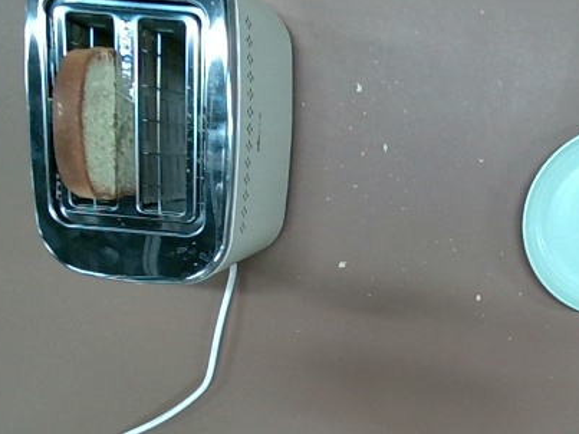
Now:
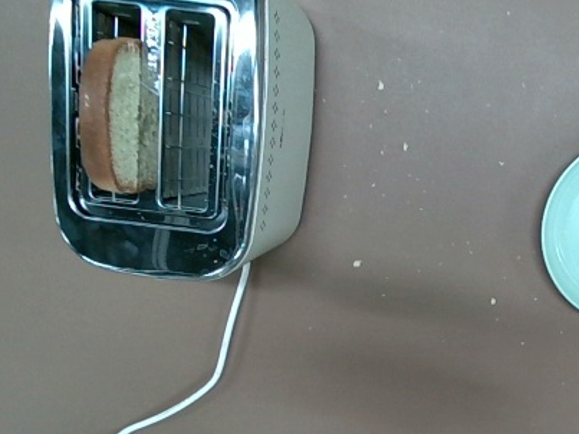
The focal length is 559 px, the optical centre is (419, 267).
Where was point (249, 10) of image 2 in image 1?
[219, 17]
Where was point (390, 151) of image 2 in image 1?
[370, 152]
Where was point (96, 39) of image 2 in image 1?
[70, 49]
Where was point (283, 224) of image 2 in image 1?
[266, 227]
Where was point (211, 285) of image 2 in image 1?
[197, 289]
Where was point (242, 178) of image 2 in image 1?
[219, 182]
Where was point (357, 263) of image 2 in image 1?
[342, 264]
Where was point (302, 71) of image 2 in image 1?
[279, 75]
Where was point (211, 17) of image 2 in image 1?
[183, 25]
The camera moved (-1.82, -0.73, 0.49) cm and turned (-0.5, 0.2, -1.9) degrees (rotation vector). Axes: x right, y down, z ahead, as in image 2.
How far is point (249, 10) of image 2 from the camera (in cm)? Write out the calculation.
Match in image 1: (219, 17)
Lens distortion: small
Without the rotation = (219, 17) rotated by (0.5, -0.2, 1.9) degrees = (225, 4)
Disparity in x = 225 - 249 = -24 px
Pixels from centre = 225 - 419 = -194 px
Depth = (focal length · move right - pixels from centre · move ahead) / disparity = (559 · (-1.82) - (-194) · 0.49) / (-24) = (-1017.38 - (-95.06)) / (-24) = -922.32 / (-24) = 38.4 cm
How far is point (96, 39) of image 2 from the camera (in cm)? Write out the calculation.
Match in image 1: (70, 49)
Lens distortion: small
Without the rotation = (70, 49) rotated by (0.5, -0.2, 1.9) degrees = (74, 31)
Disparity in x = 74 - 96 = -22 px
Pixels from centre = 74 - 419 = -345 px
Depth = (focal length · move right - pixels from centre · move ahead) / disparity = (559 · (-1.82) - (-345) · 0.49) / (-22) = (-1017.38 - (-169.05)) / (-22) = -848.33 / (-22) = 38.6 cm
